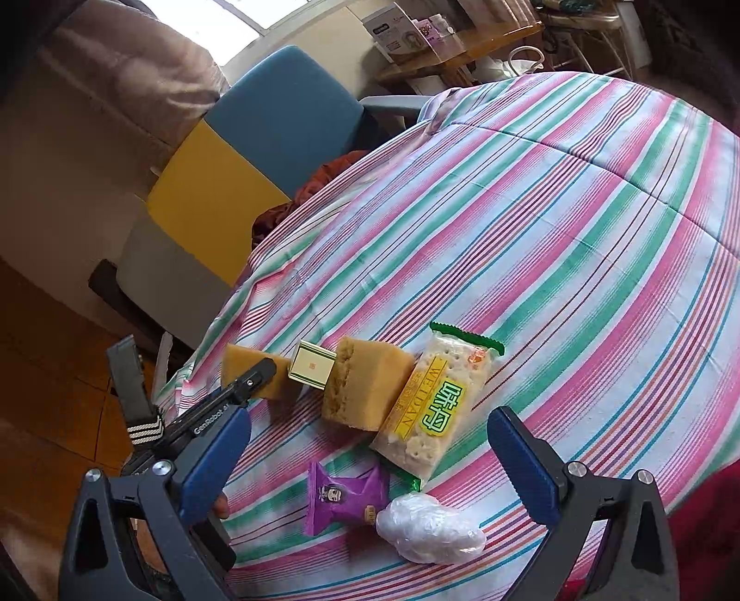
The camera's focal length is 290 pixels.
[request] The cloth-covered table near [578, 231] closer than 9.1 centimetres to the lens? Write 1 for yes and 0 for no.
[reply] 0
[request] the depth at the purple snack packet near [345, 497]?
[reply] 16.3 centimetres
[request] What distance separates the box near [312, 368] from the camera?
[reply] 21.5 centimetres
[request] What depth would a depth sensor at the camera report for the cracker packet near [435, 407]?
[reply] 17.1 centimetres
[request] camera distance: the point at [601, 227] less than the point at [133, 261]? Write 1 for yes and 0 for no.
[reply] 1
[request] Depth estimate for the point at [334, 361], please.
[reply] 22.1 centimetres
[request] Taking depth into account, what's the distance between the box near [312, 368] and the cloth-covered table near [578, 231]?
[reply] 24.1 centimetres
